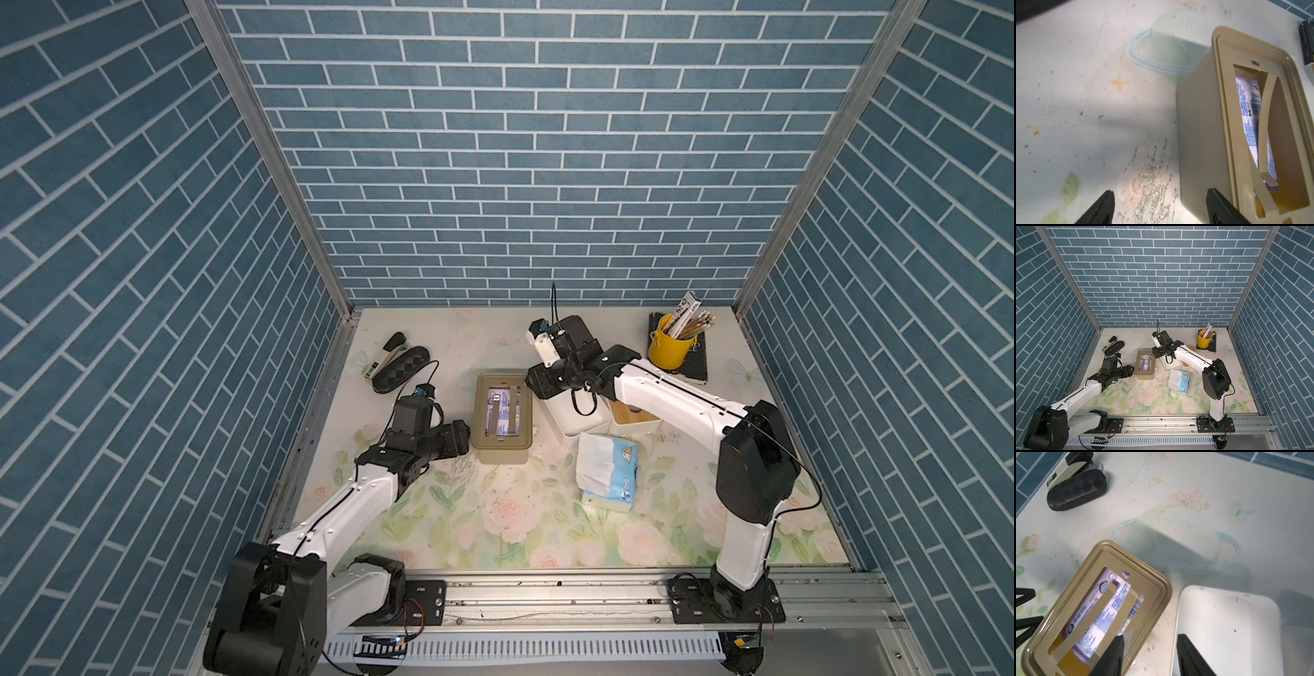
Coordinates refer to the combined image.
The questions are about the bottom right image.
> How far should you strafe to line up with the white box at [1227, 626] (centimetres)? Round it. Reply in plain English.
The left/right gap between the gripper fingers and the white box at [1227, 626] measures 14cm right.
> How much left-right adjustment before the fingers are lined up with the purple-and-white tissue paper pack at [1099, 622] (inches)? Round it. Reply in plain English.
Relative to the jaws, the side-to-side position of the purple-and-white tissue paper pack at [1099, 622] is 3in left.
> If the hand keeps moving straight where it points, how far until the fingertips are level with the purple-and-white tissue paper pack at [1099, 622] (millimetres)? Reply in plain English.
Projected onto the approach axis, the distance from the fingertips to the purple-and-white tissue paper pack at [1099, 622] comes to 61mm.
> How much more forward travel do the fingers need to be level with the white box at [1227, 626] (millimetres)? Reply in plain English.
The fingertips would come level with the white box at [1227, 626] after a forward move of 89mm.
